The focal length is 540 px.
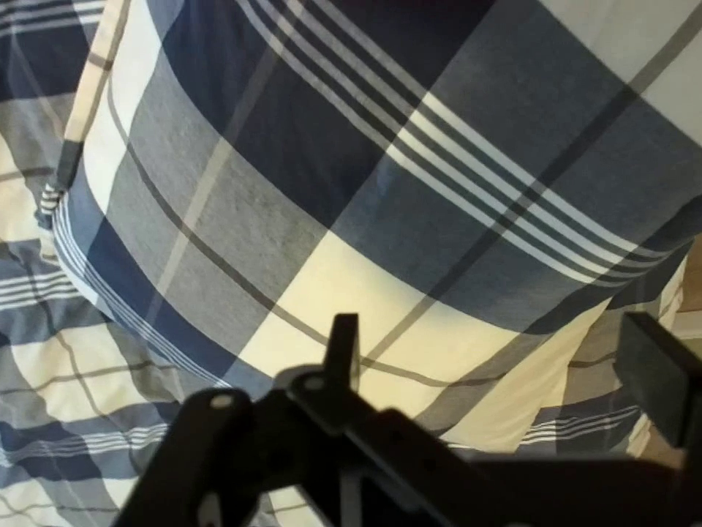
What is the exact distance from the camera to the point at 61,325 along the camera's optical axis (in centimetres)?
73.2

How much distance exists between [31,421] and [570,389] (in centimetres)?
79.5

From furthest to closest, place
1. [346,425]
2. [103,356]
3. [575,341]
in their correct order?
[103,356]
[575,341]
[346,425]

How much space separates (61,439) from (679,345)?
3.141 feet

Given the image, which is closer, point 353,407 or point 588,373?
point 353,407

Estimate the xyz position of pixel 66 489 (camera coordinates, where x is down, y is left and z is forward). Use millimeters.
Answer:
(389, 487, 964)

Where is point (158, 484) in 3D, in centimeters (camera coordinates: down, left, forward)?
(3.6, 3.1, 9.0)

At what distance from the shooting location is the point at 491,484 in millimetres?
77

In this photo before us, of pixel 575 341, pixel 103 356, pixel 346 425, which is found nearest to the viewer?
pixel 346 425

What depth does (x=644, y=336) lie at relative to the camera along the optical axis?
139 mm

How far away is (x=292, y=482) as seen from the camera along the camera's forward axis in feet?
0.39

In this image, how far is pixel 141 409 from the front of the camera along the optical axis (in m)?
0.81

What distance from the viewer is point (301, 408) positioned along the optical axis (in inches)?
4.42

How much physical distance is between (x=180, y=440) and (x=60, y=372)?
795mm

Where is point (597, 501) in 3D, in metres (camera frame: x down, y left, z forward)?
(0.038, -0.039, 0.083)

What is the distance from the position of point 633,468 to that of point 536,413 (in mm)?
628

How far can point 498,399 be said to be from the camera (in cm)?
63.1

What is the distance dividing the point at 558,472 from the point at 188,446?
2.58 inches

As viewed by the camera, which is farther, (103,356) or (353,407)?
(103,356)

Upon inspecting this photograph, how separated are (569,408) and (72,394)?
70.1 cm

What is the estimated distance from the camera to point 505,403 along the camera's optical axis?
25.20 inches

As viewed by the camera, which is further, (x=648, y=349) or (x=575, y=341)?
(x=575, y=341)

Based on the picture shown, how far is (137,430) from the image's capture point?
2.733 feet
